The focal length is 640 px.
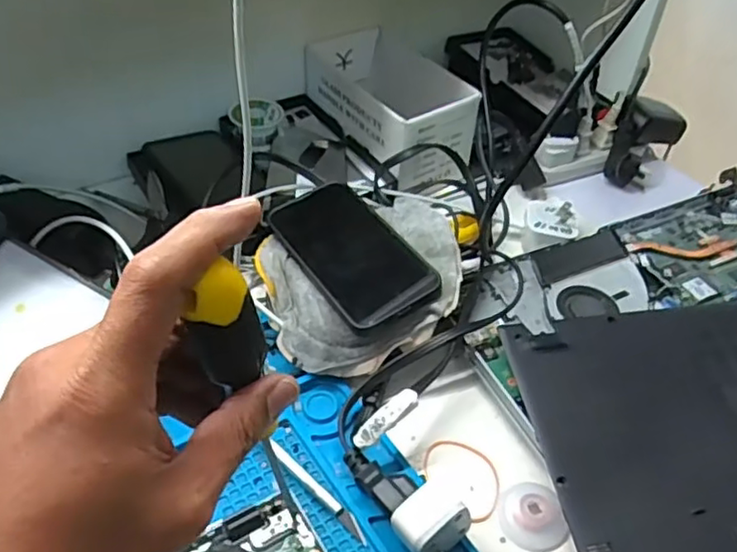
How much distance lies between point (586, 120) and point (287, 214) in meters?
0.336

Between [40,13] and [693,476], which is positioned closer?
[693,476]

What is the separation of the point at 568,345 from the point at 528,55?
477mm

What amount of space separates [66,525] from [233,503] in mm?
213

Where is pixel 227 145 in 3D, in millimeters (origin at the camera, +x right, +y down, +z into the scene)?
(-141, -131, 643)

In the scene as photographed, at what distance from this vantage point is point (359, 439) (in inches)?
15.75

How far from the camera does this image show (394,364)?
1.500ft

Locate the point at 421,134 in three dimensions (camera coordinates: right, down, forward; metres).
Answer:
(0.048, -0.128, 0.580)

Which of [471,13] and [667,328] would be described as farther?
[471,13]

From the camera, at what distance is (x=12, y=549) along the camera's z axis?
0.200 metres

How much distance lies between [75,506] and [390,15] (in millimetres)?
626

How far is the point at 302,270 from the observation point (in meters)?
0.486

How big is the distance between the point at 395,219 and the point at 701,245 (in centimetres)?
28.7

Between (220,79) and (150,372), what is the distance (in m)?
0.489

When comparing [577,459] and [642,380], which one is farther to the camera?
[642,380]

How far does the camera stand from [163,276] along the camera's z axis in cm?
21.6

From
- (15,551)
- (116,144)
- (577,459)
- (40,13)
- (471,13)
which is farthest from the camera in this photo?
(471,13)

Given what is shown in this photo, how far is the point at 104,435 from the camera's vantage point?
0.207 meters

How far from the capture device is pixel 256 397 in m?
0.265

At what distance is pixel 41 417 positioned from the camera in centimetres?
20.7

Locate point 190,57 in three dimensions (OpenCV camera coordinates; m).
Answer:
(-0.174, -0.215, 0.628)

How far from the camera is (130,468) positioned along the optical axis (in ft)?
0.700

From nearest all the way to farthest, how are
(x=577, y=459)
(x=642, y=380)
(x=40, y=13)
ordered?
(x=577, y=459)
(x=642, y=380)
(x=40, y=13)
